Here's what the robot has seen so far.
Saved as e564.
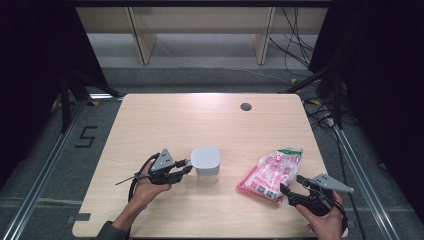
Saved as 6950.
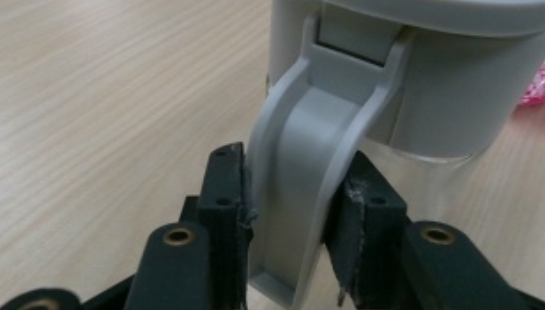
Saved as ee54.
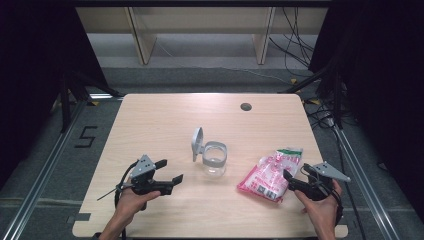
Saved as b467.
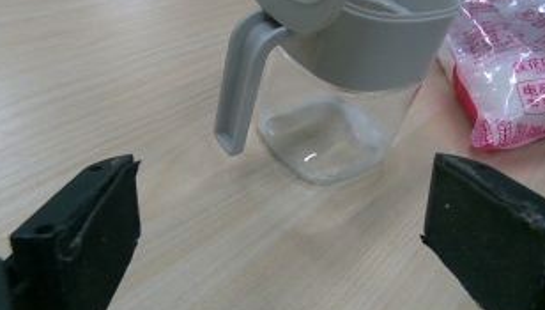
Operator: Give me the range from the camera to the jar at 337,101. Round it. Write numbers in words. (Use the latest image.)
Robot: nineteen centimetres
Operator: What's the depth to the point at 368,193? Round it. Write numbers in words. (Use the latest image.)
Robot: twenty-three centimetres
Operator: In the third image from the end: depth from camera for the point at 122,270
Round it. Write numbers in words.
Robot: fifteen centimetres
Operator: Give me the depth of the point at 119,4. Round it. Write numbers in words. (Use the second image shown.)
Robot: thirty centimetres
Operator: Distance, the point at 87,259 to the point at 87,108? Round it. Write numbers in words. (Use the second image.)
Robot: ten centimetres
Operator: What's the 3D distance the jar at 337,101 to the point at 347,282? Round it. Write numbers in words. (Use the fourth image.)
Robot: nine centimetres
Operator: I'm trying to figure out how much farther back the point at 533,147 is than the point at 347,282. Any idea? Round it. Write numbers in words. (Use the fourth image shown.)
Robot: eleven centimetres
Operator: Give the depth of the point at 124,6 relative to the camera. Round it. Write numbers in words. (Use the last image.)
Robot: thirty-five centimetres
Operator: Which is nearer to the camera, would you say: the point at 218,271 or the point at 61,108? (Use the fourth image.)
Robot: the point at 218,271
